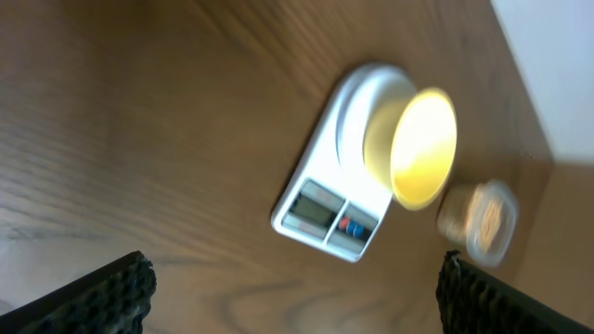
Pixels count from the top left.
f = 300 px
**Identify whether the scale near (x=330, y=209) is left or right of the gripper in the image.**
From what I can see, right.

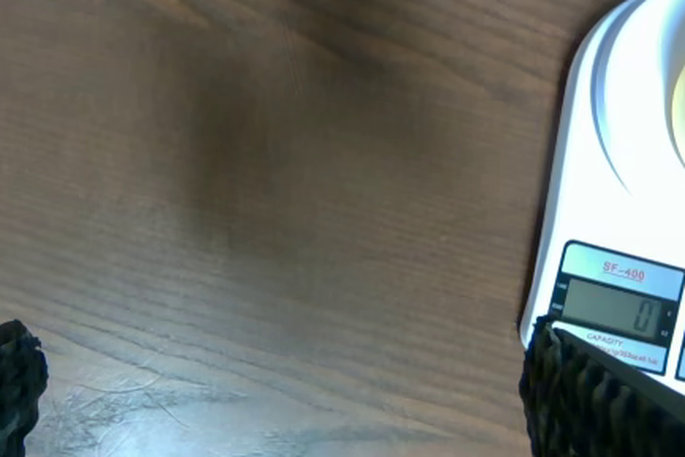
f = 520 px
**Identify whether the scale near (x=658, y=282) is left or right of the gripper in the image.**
From what I can see, right.

